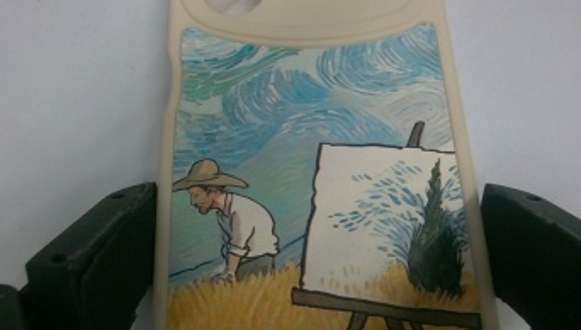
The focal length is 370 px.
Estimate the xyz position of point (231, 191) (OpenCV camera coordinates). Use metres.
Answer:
(-0.013, 0.006, 0.081)

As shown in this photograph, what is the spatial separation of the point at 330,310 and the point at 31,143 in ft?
0.319

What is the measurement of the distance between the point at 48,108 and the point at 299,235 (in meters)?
0.086

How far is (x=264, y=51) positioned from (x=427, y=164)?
0.173 feet

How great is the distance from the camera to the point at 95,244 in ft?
0.198

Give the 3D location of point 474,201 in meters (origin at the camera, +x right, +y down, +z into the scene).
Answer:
(0.044, 0.009, 0.088)

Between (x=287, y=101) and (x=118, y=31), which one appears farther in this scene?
(x=118, y=31)

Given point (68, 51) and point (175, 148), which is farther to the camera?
point (68, 51)

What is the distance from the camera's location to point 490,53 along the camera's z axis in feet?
0.387

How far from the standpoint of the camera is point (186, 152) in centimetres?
8.3

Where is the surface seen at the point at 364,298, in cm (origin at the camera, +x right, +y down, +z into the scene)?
(1.7, 3.0, 8.3)

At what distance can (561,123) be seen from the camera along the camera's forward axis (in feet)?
0.365

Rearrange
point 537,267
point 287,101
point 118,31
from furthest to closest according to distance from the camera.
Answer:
point 118,31 > point 287,101 > point 537,267

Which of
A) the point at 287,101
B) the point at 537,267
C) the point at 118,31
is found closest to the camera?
the point at 537,267

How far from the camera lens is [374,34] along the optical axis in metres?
0.105

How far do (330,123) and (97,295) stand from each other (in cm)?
6.4

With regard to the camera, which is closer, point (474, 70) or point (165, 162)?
point (165, 162)

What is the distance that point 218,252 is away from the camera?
0.076 m

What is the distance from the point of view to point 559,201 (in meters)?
0.104

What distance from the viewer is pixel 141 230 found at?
0.242 ft

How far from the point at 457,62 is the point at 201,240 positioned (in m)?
0.095

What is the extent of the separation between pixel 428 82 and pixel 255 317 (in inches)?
2.94

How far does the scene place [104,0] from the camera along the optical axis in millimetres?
122
